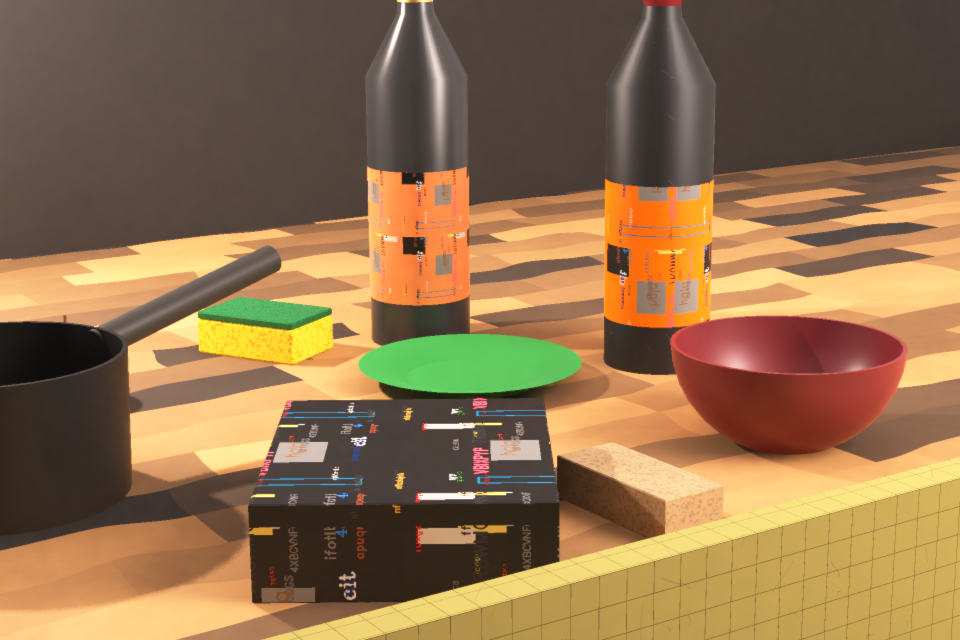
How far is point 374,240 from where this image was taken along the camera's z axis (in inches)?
56.76

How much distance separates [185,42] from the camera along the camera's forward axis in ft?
6.229

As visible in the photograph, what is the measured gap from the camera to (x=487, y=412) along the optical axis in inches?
41.95

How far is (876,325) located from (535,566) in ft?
2.290

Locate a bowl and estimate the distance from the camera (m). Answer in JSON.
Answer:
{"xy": [787, 398], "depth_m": 1.106}

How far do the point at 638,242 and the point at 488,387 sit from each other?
16.9cm

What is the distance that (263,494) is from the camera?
0.919 metres

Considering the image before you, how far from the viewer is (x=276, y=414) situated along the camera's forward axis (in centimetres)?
126.2

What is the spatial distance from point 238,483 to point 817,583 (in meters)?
0.510

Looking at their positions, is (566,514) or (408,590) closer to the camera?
(408,590)

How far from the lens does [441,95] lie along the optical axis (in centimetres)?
139.6

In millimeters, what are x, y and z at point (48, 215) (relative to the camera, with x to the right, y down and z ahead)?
(-480, -116, 1851)

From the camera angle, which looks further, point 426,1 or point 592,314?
point 592,314

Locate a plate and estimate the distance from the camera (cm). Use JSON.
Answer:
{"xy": [469, 365], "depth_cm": 137.8}

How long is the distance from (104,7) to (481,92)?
511mm

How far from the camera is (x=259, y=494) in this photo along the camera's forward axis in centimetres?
91.9

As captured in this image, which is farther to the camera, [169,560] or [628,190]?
[628,190]

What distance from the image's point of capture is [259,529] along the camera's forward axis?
907 mm

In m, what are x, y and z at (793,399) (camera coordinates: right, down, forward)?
(0.208, 0.053, 1.105)
